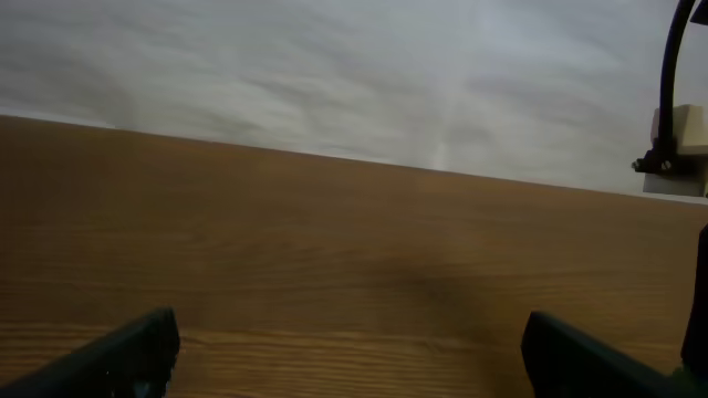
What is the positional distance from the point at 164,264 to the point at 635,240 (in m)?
0.676

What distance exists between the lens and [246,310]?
317 millimetres

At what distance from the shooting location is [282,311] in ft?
1.063

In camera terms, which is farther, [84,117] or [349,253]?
[84,117]

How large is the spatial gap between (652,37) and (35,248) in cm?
89.8

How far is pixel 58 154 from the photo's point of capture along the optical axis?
49.3cm

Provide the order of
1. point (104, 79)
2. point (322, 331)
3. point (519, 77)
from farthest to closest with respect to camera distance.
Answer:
point (519, 77), point (104, 79), point (322, 331)

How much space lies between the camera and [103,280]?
319 mm

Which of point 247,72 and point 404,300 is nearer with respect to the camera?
point 404,300

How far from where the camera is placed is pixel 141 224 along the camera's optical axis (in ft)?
1.290

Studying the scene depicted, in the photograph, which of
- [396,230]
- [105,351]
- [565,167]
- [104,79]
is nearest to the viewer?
[105,351]

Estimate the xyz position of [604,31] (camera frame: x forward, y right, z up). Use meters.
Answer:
(0.578, 0.421, 0.274)

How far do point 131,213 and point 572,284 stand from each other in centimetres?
53.0

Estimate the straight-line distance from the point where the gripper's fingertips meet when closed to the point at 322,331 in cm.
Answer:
23.0

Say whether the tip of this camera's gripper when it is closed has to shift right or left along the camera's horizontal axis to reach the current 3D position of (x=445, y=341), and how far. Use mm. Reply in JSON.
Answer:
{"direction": "right", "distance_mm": 90}

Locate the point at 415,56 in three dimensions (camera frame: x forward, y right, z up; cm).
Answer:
(57.4, 11.1, 23.0)

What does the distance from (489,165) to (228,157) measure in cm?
47.7

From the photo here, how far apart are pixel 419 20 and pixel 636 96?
430 millimetres

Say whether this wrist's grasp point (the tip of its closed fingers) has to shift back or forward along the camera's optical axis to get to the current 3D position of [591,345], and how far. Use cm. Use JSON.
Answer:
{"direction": "back", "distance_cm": 2.3}

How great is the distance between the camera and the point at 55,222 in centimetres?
37.3

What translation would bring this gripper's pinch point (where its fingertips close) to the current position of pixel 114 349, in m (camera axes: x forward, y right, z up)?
(-0.023, -0.048, 0.004)

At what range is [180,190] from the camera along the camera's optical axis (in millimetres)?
467

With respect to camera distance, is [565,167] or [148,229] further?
[565,167]

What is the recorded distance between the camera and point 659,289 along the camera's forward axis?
1.500 ft

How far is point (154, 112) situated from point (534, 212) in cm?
64.7

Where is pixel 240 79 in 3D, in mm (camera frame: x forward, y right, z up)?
(570, -168, 193)

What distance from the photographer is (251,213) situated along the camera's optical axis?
17.68 inches
